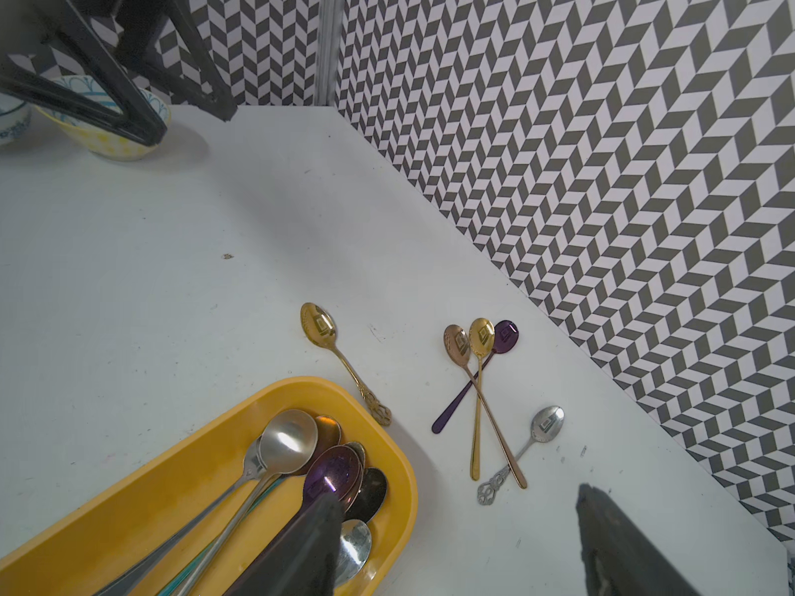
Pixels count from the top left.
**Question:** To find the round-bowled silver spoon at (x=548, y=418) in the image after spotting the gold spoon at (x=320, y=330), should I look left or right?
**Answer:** right

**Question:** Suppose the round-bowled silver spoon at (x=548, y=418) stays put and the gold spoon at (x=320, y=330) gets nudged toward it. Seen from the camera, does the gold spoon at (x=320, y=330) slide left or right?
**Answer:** right

